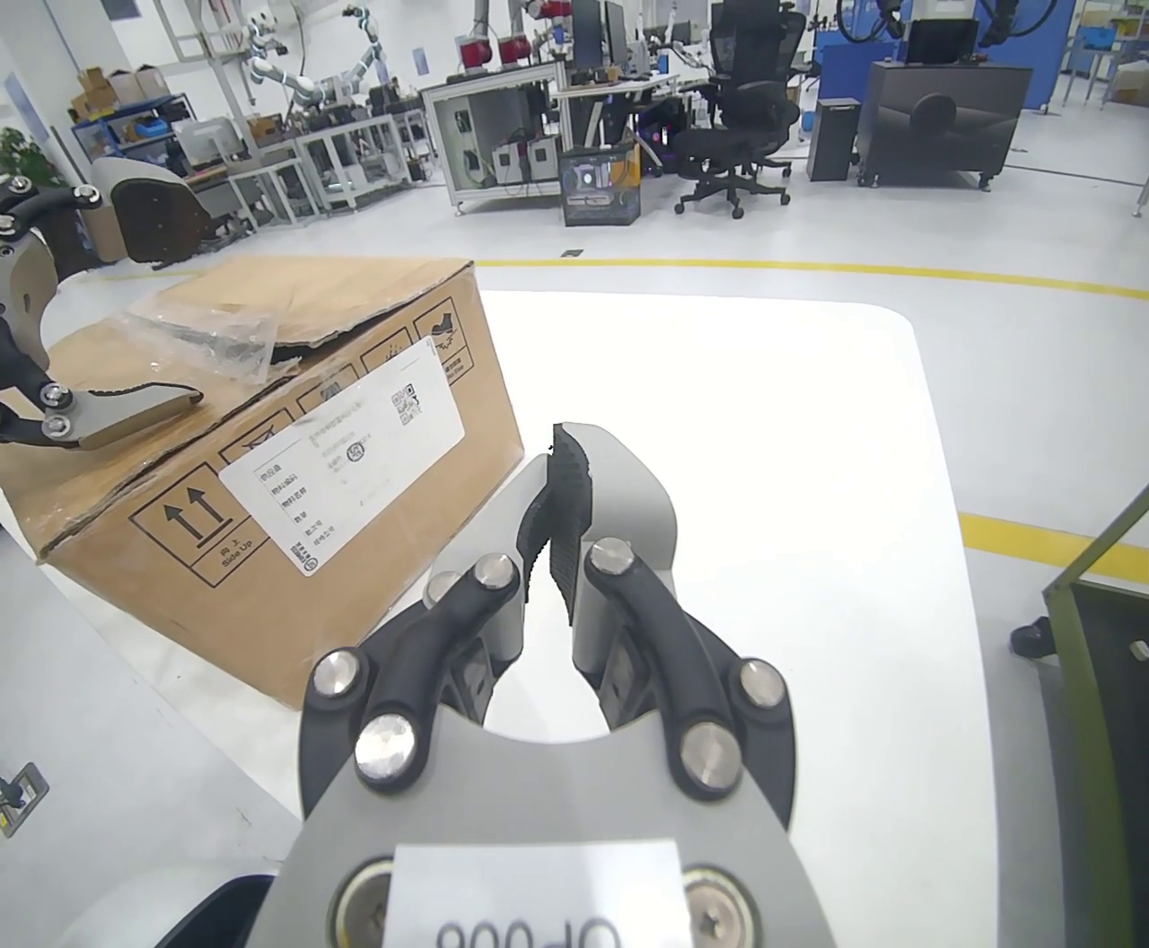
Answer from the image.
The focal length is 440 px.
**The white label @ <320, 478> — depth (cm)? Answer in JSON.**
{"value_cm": 21.7}

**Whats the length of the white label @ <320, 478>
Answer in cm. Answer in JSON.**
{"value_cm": 12.7}

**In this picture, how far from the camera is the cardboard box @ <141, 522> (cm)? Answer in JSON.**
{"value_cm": 15.9}

